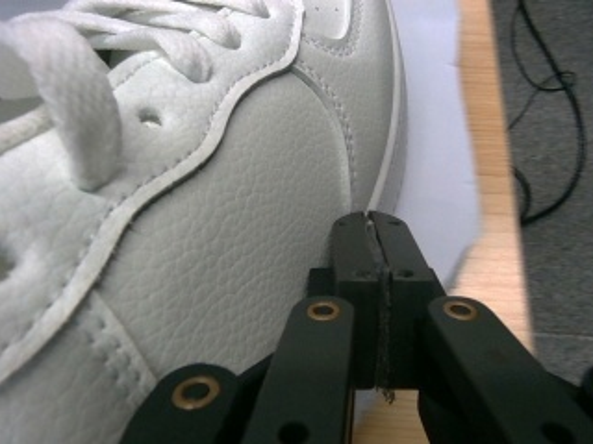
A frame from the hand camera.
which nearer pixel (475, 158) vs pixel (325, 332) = pixel (325, 332)
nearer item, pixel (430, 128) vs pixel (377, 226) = pixel (377, 226)
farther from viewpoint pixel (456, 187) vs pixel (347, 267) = pixel (456, 187)
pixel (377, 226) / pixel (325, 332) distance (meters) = 0.042
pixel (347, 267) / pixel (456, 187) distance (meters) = 0.086
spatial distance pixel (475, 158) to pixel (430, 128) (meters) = 0.029
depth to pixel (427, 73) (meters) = 0.171
